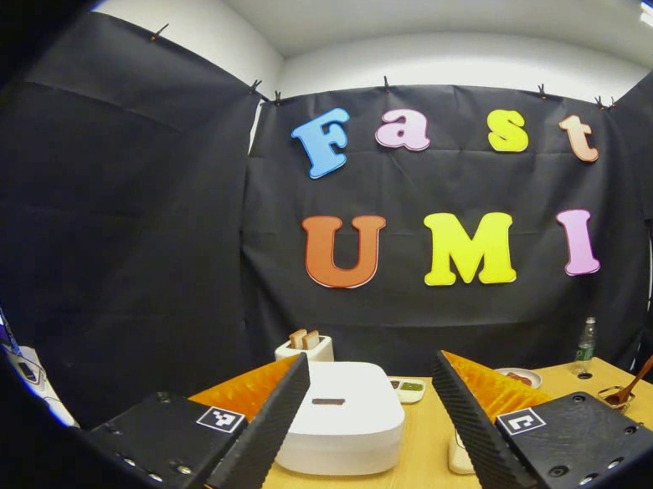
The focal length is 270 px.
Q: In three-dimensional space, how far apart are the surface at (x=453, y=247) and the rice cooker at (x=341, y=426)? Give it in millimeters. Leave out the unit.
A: 790
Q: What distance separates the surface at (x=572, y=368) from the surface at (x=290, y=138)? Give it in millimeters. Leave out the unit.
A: 1563
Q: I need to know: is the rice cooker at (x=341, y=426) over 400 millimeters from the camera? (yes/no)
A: No.
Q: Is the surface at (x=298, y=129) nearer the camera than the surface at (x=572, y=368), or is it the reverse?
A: surface at (x=572, y=368)
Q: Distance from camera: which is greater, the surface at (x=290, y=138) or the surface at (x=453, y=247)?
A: surface at (x=290, y=138)
